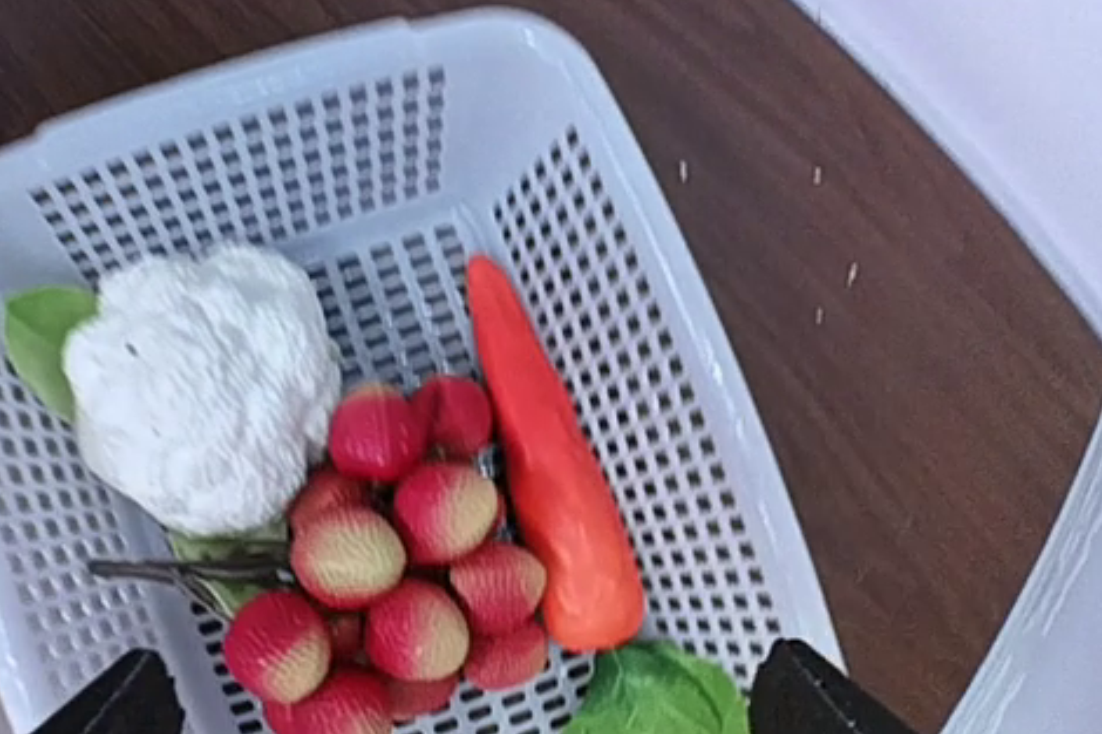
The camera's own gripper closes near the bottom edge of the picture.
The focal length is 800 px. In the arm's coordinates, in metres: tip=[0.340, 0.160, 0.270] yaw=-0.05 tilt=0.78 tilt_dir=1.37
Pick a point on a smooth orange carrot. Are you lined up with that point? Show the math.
Smooth orange carrot: at (547, 456)
Spot straight below the gripper: (390, 611)
Gap right in the picture ≈ 0.065 m
Gap up in the picture ≈ 0.058 m
Picture right, in the arm's axes = (cos(yaw), sin(yaw)) = (cos(-0.05), sin(-0.05)) = (0.999, -0.050)
Picture up, in the arm's axes = (-sin(yaw), cos(yaw)) = (0.050, 0.999)
Move = gap right × picture right + gap up × picture up = 0.065 × (0.999, -0.050) + 0.058 × (0.050, 0.999) = (0.068, 0.055) m
New position = tip + move = (0.340, 0.160) + (0.068, 0.055) = (0.408, 0.215) m
Length of the move = √(0.068² + 0.055²) = 0.087 m
Lined up (within 0.02 m)? 0.087 ≥ 0.02, so no
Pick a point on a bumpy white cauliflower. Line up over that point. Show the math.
Bumpy white cauliflower: at (202, 385)
Spot straight below the gripper: (390, 611)
Gap right in the picture ≈ -0.065 m
Gap up in the picture ≈ 0.075 m
Picture right, in the arm's axes = (cos(yaw), sin(yaw)) = (cos(-0.05), sin(-0.05)) = (0.999, -0.050)
Picture up, in the arm's axes = (-sin(yaw), cos(yaw)) = (0.050, 0.999)
Move = gap right × picture right + gap up × picture up = -0.065 × (0.999, -0.050) + 0.075 × (0.050, 0.999) = (-0.061, 0.078) m
New position = tip + move = (0.340, 0.160) + (-0.061, 0.078) = (0.279, 0.238) m
Length of the move = √((-0.061)² + 0.078²) = 0.099 m
Lined up already (within 0.02 m)? 0.099 ≥ 0.02, so no
